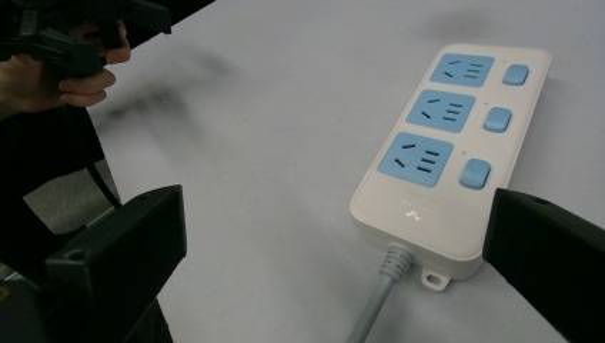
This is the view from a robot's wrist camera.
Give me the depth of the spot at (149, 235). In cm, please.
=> 8 cm.
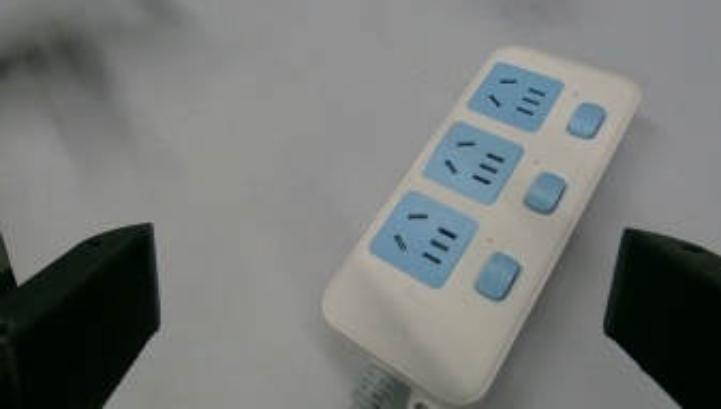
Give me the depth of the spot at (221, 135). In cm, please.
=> 28 cm.
